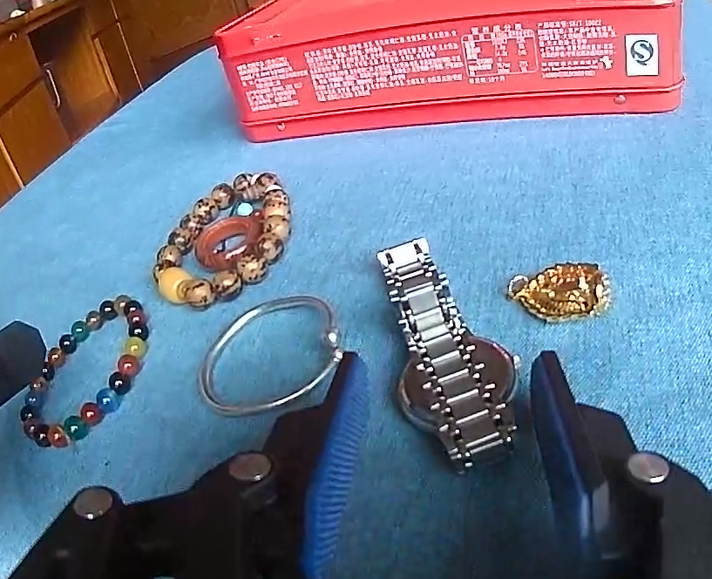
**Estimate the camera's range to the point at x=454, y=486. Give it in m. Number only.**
0.117

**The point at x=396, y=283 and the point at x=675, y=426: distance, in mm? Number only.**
92

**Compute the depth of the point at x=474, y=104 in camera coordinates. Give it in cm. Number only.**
24.6

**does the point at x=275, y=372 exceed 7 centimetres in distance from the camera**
Yes

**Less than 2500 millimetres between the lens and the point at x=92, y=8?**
Yes

